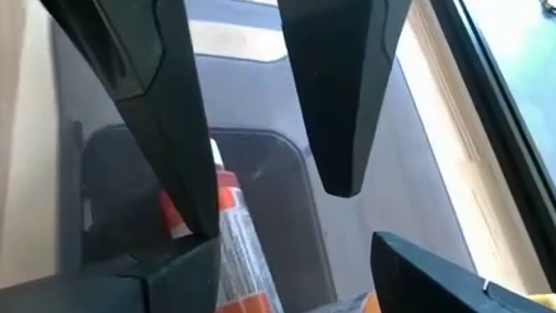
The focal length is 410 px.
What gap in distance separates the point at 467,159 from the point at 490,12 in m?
2.372

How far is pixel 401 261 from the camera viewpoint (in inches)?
3.39

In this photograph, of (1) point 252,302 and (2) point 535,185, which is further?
(2) point 535,185

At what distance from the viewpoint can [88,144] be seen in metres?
0.194

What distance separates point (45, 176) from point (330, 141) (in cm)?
13.6

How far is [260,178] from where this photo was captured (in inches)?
8.82

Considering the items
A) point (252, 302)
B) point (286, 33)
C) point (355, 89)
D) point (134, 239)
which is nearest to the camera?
point (355, 89)

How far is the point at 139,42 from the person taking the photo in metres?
0.074

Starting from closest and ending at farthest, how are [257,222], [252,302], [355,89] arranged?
[355,89], [252,302], [257,222]

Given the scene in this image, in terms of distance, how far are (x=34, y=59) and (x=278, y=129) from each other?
0.439ft

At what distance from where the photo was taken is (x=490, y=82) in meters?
0.334

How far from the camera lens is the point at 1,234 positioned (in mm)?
162

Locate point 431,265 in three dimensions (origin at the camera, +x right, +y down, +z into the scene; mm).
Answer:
(31, 22, 82)

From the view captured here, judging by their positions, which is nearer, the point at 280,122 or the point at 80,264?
the point at 80,264

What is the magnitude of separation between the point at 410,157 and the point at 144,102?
0.233 m

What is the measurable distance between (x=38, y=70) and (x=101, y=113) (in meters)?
0.038

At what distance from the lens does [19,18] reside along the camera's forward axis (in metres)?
0.213

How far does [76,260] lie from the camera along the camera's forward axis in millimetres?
168

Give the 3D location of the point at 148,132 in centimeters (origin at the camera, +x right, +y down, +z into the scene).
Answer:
(-2.7, -0.5, 8.4)

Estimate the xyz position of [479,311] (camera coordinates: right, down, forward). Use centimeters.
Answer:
(3.1, 2.4, 6.3)

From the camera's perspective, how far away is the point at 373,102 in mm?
109

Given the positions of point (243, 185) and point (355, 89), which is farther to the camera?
point (243, 185)

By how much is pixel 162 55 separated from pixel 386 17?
0.057 meters
